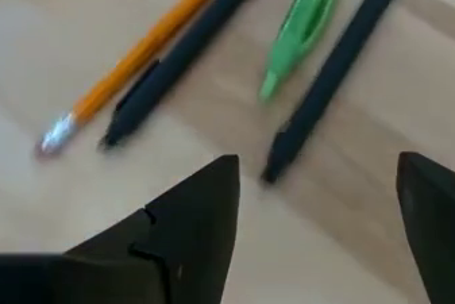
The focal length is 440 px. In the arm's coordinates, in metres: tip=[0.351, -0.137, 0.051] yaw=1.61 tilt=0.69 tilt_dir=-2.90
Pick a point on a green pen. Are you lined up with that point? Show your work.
Green pen: at (309, 14)
Where the gripper would land if it went straight down: (334, 199)
Error right in the picture ~ -0.007 m
Error up in the picture ~ 0.072 m
Picture right, in the arm's axes = (cos(yaw), sin(yaw)) = (cos(1.61), sin(1.61)) = (-0.039, 0.999)
Picture up, in the arm's axes = (-sin(yaw), cos(yaw)) = (-0.999, -0.039)
Move = error right * picture right + error up * picture up = -0.007 * (-0.039, 0.999) + 0.072 * (-0.999, -0.039) = (-0.072, -0.010) m
New position = tip + move = (0.351, -0.137) + (-0.072, -0.010) = (0.279, -0.147) m
Distance to move = sqrt((-0.072)**2 + (-0.010)**2) = 0.073 m
Lined up (within 0.02 m)? 0.073 >= 0.02, so no
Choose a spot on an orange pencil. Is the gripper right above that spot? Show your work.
Orange pencil: at (76, 119)
Where the gripper would land if it went straight down: (334, 199)
Error right in the picture ~ -0.104 m
Error up in the picture ~ 0.032 m
Picture right, in the arm's axes = (cos(yaw), sin(yaw)) = (cos(1.61), sin(1.61)) = (-0.039, 0.999)
Picture up, in the arm's axes = (-sin(yaw), cos(yaw)) = (-0.999, -0.039)
Move = error right * picture right + error up * picture up = -0.104 * (-0.039, 0.999) + 0.032 * (-0.999, -0.039) = (-0.028, -0.105) m
New position = tip + move = (0.351, -0.137) + (-0.028, -0.105) = (0.323, -0.242) m
Distance to move = sqrt((-0.028)**2 + (-0.105)**2) = 0.109 m
Lined up (within 0.02 m)? 0.109 >= 0.02, so no
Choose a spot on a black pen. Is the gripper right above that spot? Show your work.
Black pen: at (292, 137)
Where the gripper would land if it went straight down: (334, 199)
Error right in the picture ~ -0.015 m
Error up in the picture ~ 0.023 m
Picture right, in the arm's axes = (cos(yaw), sin(yaw)) = (cos(1.61), sin(1.61)) = (-0.039, 0.999)
Picture up, in the arm's axes = (-sin(yaw), cos(yaw)) = (-0.999, -0.039)
Move = error right * picture right + error up * picture up = -0.015 * (-0.039, 0.999) + 0.023 * (-0.999, -0.039) = (-0.022, -0.016) m
New position = tip + move = (0.351, -0.137) + (-0.022, -0.016) = (0.329, -0.153) m
Distance to move = sqrt((-0.022)**2 + (-0.016)**2) = 0.027 m
Lined up (within 0.02 m)? 0.027 >= 0.02, so no
